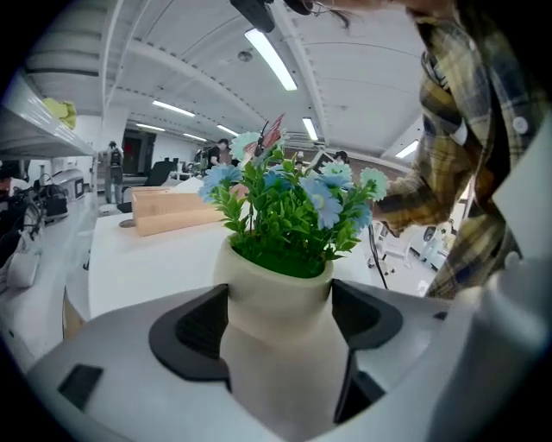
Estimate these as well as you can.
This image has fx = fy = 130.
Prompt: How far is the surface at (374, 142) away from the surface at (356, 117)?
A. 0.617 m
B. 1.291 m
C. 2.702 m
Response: B

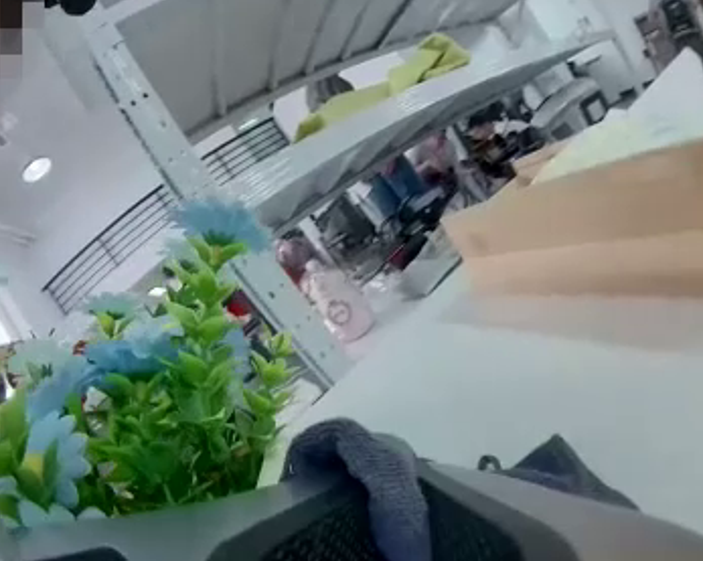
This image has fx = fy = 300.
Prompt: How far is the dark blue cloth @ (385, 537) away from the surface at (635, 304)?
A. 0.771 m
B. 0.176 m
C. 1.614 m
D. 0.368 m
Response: B

